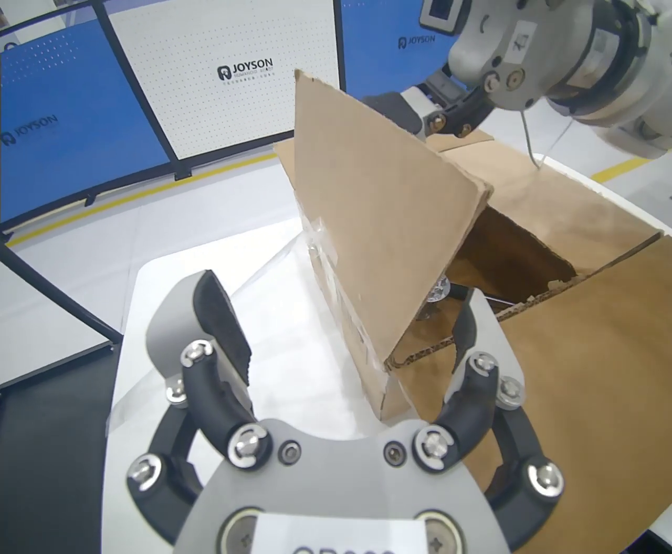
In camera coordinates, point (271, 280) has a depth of forty-two centimetres.
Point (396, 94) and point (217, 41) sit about two hundred twenty-nine centimetres from each other.
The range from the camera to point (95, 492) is forty centimetres.
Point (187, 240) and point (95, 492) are one hundred thirty-seven centimetres apart.
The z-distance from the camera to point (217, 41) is one hundred sixty-two centimetres.
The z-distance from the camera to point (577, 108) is fifteen centimetres.
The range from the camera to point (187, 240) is one hundred fifty-two centimetres.
